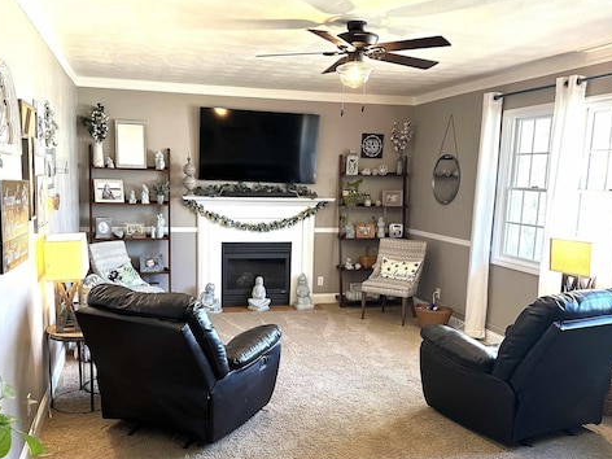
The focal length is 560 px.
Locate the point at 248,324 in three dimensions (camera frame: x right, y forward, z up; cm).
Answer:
(-62, 602, -103)

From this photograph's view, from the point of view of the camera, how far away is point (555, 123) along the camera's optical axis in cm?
469

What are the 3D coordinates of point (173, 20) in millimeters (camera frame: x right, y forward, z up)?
(-862, 3688, 1349)

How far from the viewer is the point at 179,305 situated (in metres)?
2.88

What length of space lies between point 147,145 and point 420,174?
3.26m

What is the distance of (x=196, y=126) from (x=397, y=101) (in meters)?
2.50

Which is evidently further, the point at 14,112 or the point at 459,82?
the point at 459,82

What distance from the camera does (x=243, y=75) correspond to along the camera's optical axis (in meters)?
5.78

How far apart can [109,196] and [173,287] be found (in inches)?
49.5

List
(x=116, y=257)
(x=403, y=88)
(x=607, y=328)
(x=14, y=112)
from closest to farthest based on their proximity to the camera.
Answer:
(x=14, y=112) < (x=607, y=328) < (x=116, y=257) < (x=403, y=88)

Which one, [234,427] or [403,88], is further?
[403,88]

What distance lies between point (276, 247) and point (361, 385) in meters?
2.82

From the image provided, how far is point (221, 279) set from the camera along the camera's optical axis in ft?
21.9

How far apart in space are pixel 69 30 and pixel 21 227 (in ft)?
6.24

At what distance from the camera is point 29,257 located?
3.13 meters

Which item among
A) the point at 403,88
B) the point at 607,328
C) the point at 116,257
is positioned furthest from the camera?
the point at 403,88

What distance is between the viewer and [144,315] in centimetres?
294

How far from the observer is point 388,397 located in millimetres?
4091

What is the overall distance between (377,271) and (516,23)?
3.44 meters

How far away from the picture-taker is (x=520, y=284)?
5.32 metres

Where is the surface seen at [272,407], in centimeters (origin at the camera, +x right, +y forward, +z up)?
(-23, 380, -122)

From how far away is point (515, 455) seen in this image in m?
3.24

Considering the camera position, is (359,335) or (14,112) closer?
(14,112)
